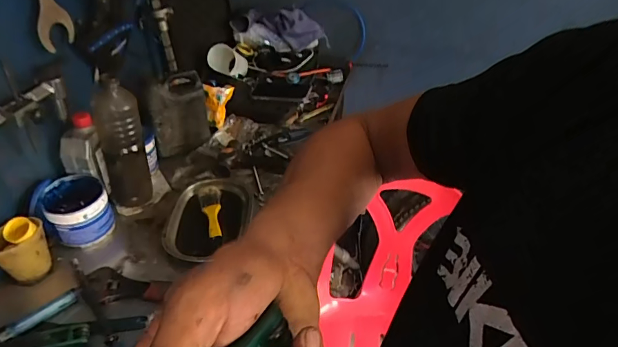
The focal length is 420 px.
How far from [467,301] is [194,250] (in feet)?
1.984

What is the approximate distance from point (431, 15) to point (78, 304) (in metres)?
1.040

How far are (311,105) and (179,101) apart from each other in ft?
1.305

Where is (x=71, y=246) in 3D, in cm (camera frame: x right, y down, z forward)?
(-42.3, 13.0, 74.3)

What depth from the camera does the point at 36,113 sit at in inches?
25.05

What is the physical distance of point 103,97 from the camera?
75.0cm

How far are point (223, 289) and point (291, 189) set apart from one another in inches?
5.08

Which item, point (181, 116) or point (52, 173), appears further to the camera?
point (181, 116)

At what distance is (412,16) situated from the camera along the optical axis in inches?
43.80

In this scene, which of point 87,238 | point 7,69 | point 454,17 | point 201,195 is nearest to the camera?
point 7,69

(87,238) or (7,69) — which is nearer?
(7,69)

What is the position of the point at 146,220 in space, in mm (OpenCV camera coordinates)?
(-320, 93, 822)

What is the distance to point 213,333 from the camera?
190 mm

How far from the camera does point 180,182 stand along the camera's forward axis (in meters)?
0.895

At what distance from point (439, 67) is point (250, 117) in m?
0.567

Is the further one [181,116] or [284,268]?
[181,116]

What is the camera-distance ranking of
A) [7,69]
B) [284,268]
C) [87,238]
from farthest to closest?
[87,238]
[7,69]
[284,268]

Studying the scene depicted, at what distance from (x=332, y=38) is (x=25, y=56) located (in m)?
0.778

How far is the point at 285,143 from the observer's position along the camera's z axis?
996 millimetres

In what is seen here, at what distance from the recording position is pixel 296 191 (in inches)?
12.19

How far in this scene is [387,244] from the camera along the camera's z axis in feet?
3.684

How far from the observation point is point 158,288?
668 mm

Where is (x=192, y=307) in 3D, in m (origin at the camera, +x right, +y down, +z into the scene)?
(-0.052, 0.060, 0.188)
